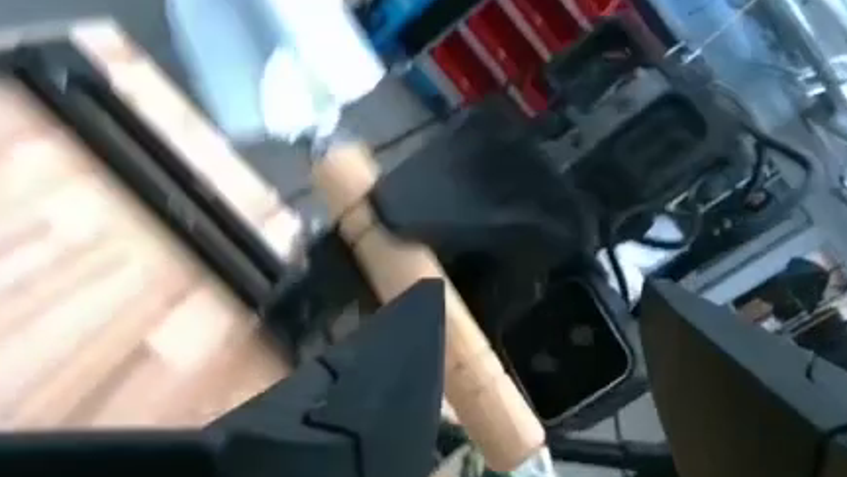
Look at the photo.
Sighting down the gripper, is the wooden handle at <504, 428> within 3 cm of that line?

no

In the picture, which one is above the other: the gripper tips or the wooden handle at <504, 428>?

The gripper tips appear above the wooden handle at <504, 428> in the picture.

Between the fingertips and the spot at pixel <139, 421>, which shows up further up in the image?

The fingertips are further up in the image.

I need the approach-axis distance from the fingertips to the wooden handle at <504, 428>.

3.2 cm more.

